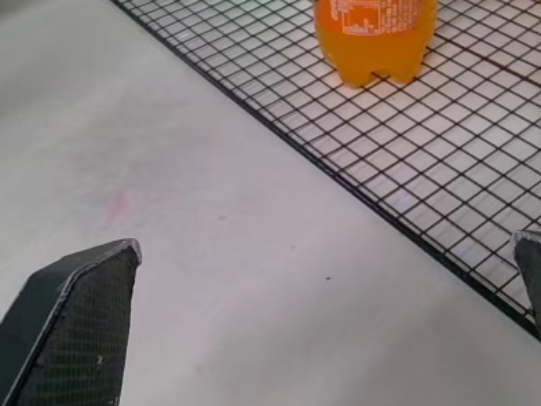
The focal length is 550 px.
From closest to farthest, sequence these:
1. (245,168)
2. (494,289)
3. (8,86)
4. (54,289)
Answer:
(54,289) → (494,289) → (245,168) → (8,86)

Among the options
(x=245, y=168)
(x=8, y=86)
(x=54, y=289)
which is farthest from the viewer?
(x=8, y=86)

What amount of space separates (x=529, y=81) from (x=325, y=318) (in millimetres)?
170

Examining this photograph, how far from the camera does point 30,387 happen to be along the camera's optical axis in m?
0.06

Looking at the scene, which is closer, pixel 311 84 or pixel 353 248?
pixel 353 248

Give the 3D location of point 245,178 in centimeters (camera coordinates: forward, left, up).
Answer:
(25.8, 1.2, 1.2)

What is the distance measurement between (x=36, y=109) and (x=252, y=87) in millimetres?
127

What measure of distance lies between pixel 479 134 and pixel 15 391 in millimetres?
240

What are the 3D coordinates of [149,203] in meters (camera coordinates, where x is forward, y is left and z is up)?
(0.256, 0.057, 0.000)

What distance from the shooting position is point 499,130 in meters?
0.26

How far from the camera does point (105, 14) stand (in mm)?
384

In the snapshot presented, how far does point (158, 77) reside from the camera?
32.5cm

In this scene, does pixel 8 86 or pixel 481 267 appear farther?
pixel 8 86

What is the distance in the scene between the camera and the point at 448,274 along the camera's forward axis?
20.7 cm

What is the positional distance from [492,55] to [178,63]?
7.04 inches

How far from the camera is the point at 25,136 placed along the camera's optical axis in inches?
11.90

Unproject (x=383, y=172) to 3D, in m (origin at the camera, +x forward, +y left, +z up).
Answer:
(0.247, -0.051, 0.014)

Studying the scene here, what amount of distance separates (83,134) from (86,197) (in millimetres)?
50

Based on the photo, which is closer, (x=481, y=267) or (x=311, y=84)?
(x=481, y=267)

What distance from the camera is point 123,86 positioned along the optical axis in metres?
0.32

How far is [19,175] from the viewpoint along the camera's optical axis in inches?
11.08

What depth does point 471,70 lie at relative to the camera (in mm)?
288

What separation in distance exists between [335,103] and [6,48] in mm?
232
